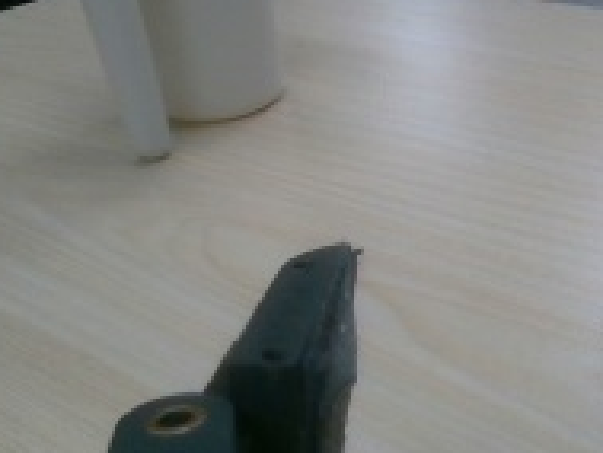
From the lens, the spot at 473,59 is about 39.8 centimeters away.
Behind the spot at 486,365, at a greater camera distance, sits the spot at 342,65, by 21.5 centimeters.
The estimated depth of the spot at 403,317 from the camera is 21.5 centimeters.
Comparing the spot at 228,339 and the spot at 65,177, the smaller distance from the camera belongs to the spot at 228,339.
